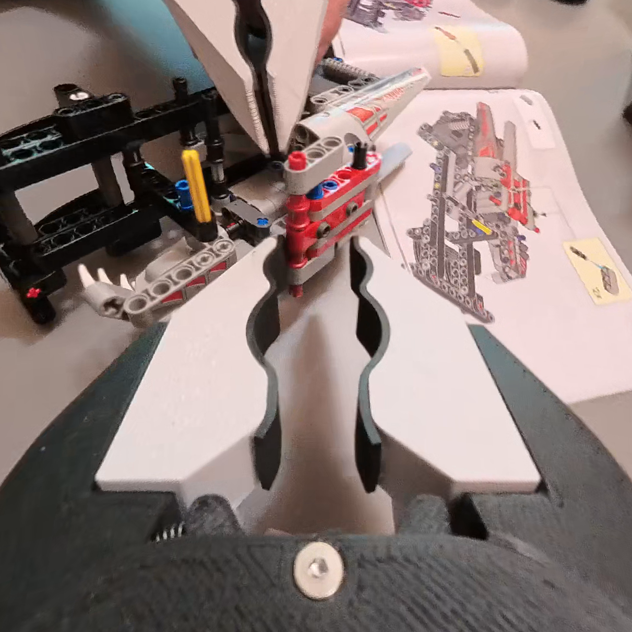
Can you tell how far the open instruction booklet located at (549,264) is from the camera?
21.5 cm
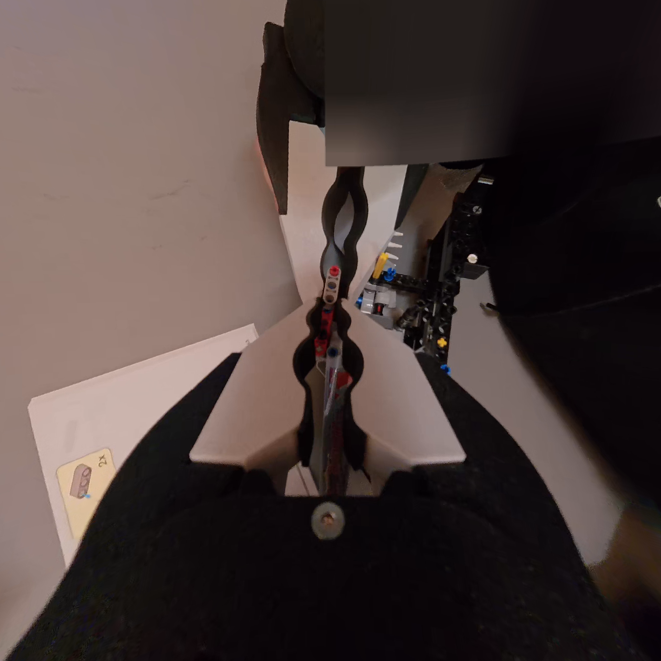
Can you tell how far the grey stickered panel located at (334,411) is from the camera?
13.6 cm
